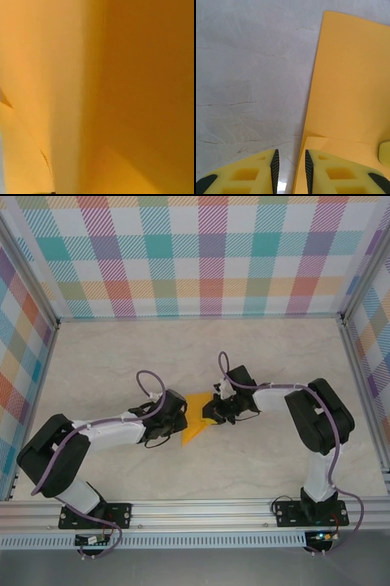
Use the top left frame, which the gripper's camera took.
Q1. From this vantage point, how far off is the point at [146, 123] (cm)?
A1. Close to 8.7cm.

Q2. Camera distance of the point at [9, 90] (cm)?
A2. 13.9cm or so.

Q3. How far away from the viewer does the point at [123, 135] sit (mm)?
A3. 95mm, roughly.

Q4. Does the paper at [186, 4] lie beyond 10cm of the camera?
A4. nope

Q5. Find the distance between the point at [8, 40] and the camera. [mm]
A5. Roughly 122mm.

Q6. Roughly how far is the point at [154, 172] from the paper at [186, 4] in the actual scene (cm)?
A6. My estimate is 4.2cm.

